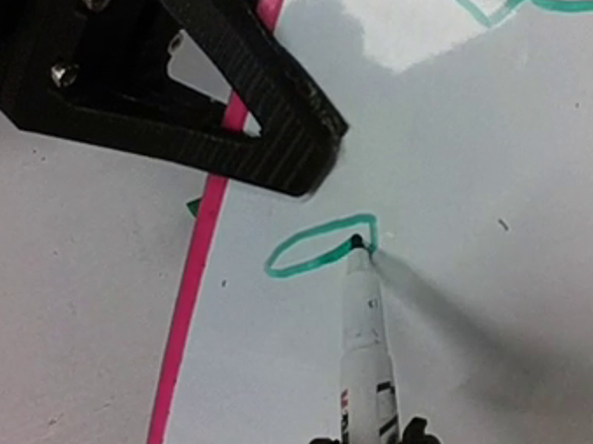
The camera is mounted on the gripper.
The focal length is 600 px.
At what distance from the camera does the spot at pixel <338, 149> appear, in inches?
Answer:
~5.0 inches
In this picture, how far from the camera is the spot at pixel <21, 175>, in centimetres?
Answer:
~34.1 centimetres
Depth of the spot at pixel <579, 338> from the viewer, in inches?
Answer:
~4.6 inches
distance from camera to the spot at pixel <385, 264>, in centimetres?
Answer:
~13.1 centimetres
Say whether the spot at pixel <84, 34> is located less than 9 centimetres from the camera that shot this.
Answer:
nope
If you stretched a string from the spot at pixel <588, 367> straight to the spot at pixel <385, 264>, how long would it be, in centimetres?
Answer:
~5.1 centimetres
